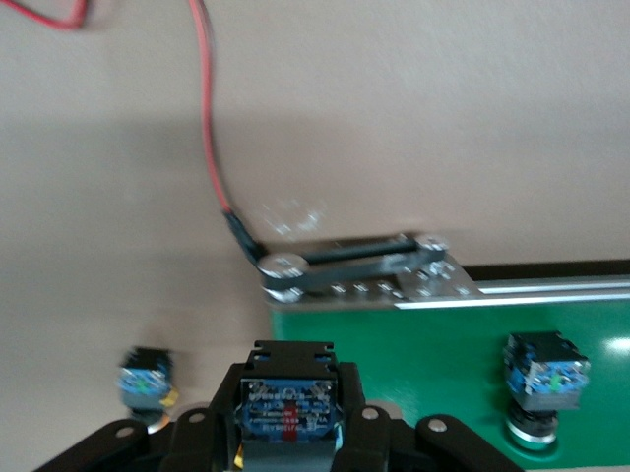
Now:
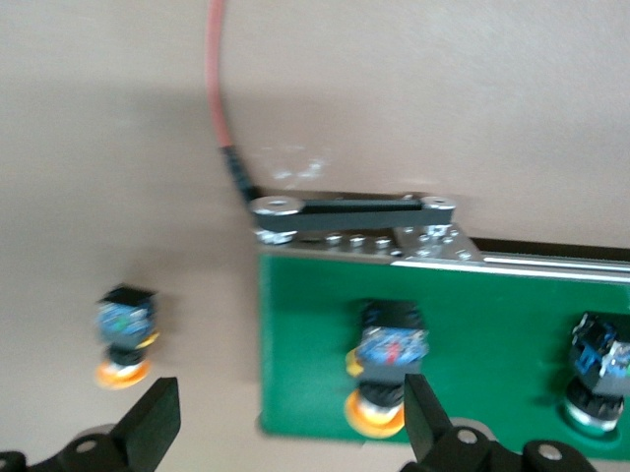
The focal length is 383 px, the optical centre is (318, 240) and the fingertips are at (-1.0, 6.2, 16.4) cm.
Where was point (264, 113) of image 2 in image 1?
[259, 175]
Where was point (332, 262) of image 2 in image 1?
[341, 312]
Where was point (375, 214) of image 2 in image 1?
[373, 261]
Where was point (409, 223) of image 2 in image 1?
[406, 265]
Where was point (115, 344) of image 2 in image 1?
[137, 407]
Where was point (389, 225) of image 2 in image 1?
[388, 270]
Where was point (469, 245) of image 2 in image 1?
[465, 278]
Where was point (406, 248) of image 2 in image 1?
[407, 288]
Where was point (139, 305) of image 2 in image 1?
[157, 368]
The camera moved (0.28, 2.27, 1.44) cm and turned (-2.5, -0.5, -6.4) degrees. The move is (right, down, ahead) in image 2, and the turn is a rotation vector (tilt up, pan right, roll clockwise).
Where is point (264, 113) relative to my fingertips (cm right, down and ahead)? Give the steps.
In image 1: (259, 175)
Lens distortion: small
With the camera's turn undone = (259, 175) rotated by (2.5, 0.5, 6.4) degrees = (271, 152)
Parallax in y = 152 − 113 = 39 px
Pixels from centre = 152 − 240 = -88 px
Depth = (focal length × move down − pixels from centre × move ahead) ÷ parallax = (383 × 2.27 − (-88) × 1.44) ÷ 39 = (869.41 − (-126.72)) ÷ 39 = 996.13 ÷ 39 = 25.5 cm
Right of the camera = (x − centre x) × depth ÷ focal length = (264 − 318) × 25.5 ÷ 383 = -3.6 cm
Down from the camera = (y − centre y) × depth ÷ focal length = (113 − 240) × 25.5 ÷ 383 = -8.5 cm
Offset = (right, down, depth) − fingertips = (-3.6, -8.5, 25.5) − (-1.0, 6.2, 16.4) = (-2.6, -14.7, 9.1) cm
Between the fingers? no
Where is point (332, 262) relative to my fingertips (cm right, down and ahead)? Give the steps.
In image 1: (341, 312)
Lens distortion: small
With the camera's turn undone = (341, 312) rotated by (2.5, 0.5, 6.4) degrees = (337, 297)
Parallax in y = 297 − 262 = 35 px
Pixels from centre = 297 − 240 = 57 px
Depth = (focal length × move down − pixels from centre × move ahead) ÷ parallax = (383 × 2.27 − 57 × 1.44) ÷ 35 = (869.41 − 82.08) ÷ 35 = 787.33 ÷ 35 = 22.5 cm
Right of the camera = (x − centre x) × depth ÷ focal length = (332 − 318) × 22.5 ÷ 383 = 0.8 cm
Down from the camera = (y − centre y) × depth ÷ focal length = (262 − 240) × 22.5 ÷ 383 = 1.3 cm
Offset = (right, down, depth) − fingertips = (0.8, 1.3, 22.5) − (-1.0, 6.2, 16.4) = (1.8, -4.9, 6.1) cm
Between the fingers? no
